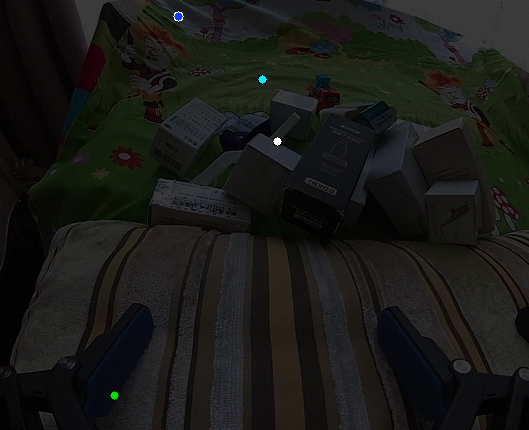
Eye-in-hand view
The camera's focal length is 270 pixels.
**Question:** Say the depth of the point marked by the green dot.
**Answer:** 0.065 m

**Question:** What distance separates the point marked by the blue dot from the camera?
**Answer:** 0.426 m

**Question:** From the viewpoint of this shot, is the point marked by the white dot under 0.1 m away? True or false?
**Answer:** false

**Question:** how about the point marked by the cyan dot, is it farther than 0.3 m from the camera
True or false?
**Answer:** true

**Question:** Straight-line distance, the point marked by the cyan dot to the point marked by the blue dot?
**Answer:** 0.267 m

